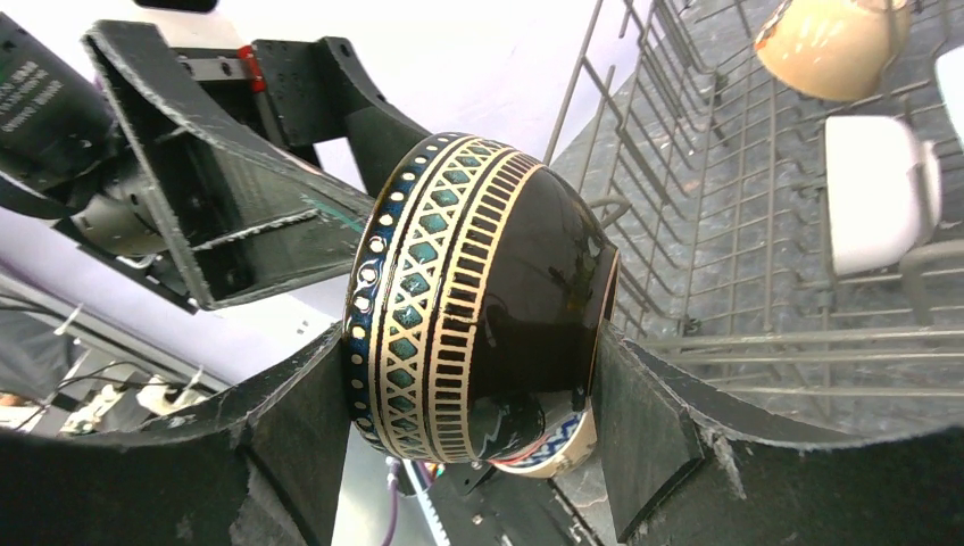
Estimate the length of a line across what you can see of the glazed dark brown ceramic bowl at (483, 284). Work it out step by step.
Actual span ~ 8.7 cm
Opposite edges: (435, 460), (519, 153)
Span in pixels = sqrt((519 - 435)**2 + (460 - 153)**2) = 318 px
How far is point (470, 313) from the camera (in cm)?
11.5
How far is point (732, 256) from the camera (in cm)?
45.7
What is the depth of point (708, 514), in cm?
6.8
